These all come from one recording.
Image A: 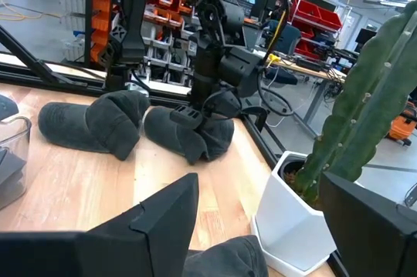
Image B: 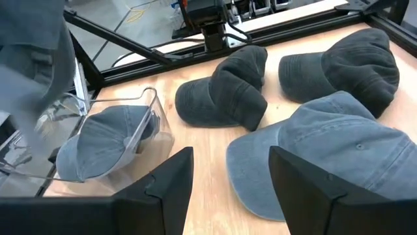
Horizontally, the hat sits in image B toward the right.
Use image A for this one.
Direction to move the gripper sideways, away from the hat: right.
